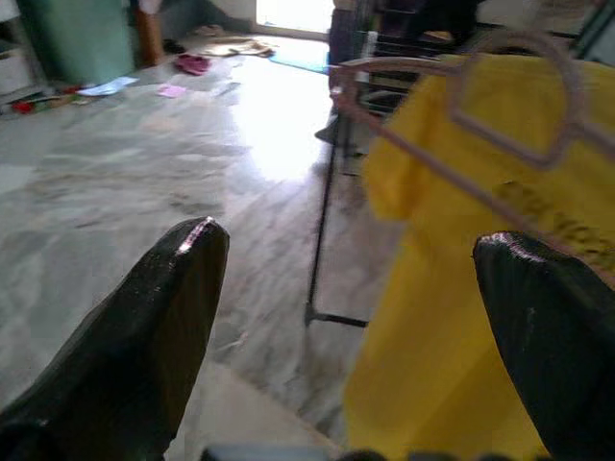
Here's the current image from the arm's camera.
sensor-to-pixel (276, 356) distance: 89.7 cm.
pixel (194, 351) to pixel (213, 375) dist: 85.6 cm.
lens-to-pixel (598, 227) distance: 28.2 cm.
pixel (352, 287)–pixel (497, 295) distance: 98.9 cm.
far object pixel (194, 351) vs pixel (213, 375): Pixel (213, 375).
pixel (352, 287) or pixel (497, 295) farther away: Pixel (352, 287).
